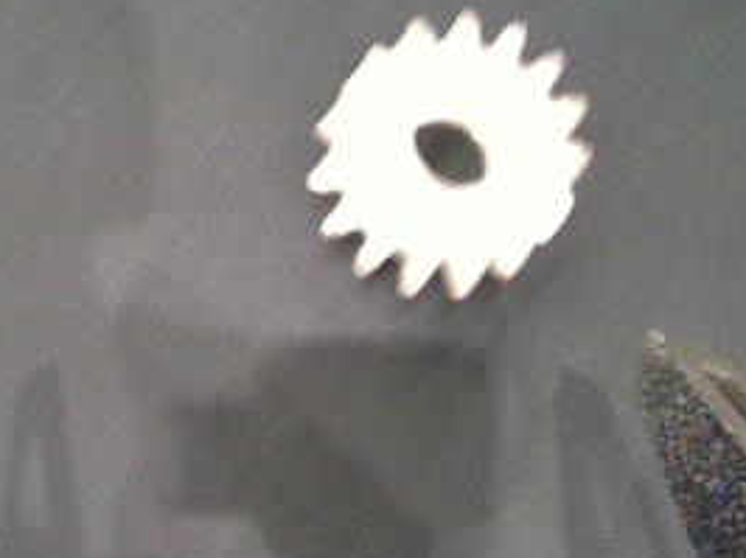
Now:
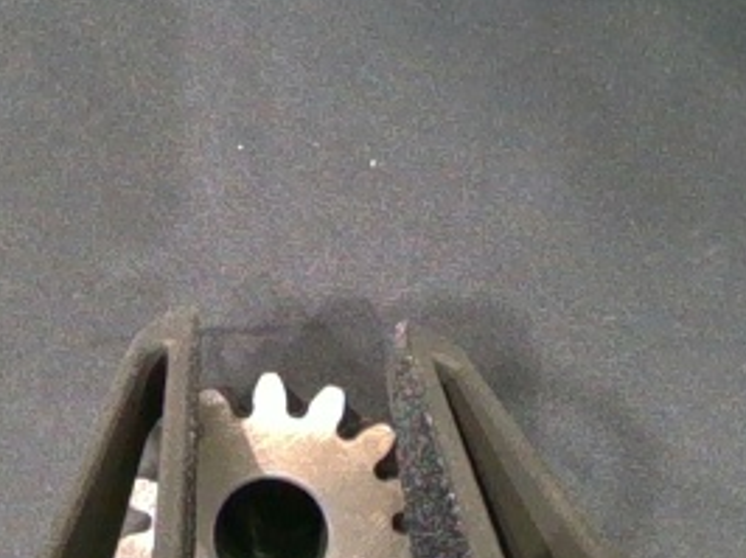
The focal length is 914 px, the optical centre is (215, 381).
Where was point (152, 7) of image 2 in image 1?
out of view
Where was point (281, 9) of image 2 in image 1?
out of view
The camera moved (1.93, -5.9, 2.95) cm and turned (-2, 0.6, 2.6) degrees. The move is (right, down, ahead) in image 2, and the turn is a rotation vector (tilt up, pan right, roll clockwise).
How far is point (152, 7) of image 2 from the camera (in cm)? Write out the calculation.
Match in image 1: out of view, so can't triangulate
Estimated depth ≈ 14.1 cm
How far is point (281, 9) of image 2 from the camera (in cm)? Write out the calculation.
Match in image 1: out of view, so can't triangulate
Estimated depth ≈ 14.0 cm
